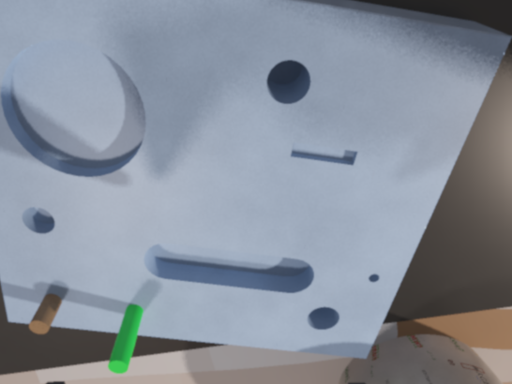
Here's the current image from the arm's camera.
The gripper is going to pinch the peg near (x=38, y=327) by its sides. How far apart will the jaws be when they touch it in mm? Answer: 8 millimeters.
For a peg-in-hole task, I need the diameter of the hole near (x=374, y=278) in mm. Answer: 5 millimeters.
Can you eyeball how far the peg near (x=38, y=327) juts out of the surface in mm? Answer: 17 millimeters.
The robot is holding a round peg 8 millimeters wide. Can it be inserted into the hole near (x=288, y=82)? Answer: Yes.
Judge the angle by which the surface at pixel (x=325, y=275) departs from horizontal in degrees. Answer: 0°.
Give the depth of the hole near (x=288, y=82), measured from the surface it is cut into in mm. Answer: 24 millimeters.
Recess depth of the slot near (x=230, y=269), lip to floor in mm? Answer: 12 millimeters.
